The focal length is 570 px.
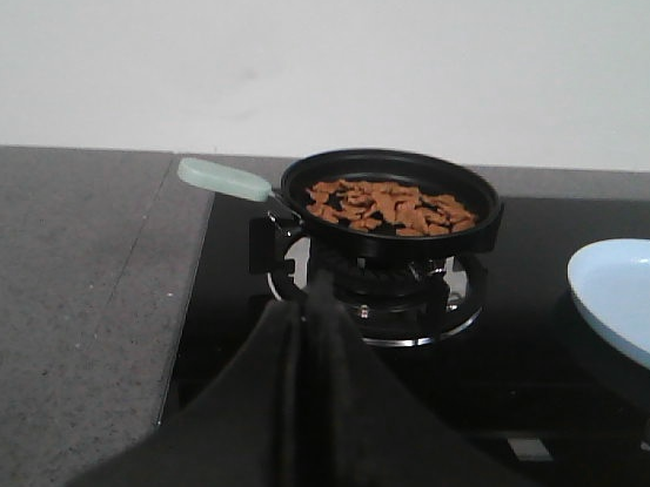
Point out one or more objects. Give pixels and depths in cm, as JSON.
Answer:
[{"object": "black frying pan", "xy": [389, 203], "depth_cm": 44.3}, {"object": "pale green handle", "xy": [225, 178], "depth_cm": 37.9}]

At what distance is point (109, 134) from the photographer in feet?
2.233

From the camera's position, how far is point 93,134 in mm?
679

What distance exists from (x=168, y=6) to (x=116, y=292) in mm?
338

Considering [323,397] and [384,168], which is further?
[384,168]

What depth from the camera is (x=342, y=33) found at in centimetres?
63.9

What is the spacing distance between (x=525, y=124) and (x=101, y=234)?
0.506 meters

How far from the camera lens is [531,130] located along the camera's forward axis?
71.5 centimetres

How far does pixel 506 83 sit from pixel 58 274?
52.6 centimetres

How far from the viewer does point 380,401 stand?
82 millimetres

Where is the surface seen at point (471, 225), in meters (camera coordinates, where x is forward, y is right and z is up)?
(0.426, 0.108, 0.013)

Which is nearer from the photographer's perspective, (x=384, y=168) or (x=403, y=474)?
(x=403, y=474)

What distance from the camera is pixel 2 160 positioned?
637 millimetres

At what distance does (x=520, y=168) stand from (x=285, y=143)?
0.975 ft

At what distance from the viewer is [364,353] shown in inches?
3.82

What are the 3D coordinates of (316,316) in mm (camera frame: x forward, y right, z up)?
(113, -2, -14)

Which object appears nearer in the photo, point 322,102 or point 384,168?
point 384,168

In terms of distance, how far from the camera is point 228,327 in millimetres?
417
